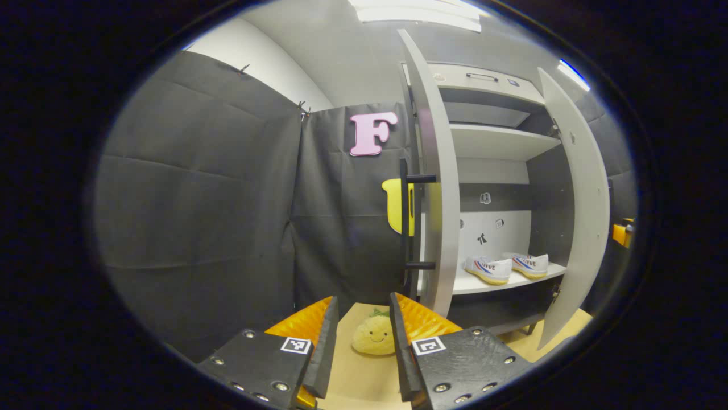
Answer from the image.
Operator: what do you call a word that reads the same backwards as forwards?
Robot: it's called a palindrome.
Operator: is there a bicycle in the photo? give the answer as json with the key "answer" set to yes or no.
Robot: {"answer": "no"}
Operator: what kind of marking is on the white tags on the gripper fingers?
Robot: black and white square code markers
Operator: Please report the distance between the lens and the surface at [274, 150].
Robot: 36.5 in
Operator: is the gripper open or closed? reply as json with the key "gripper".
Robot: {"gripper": "open"}
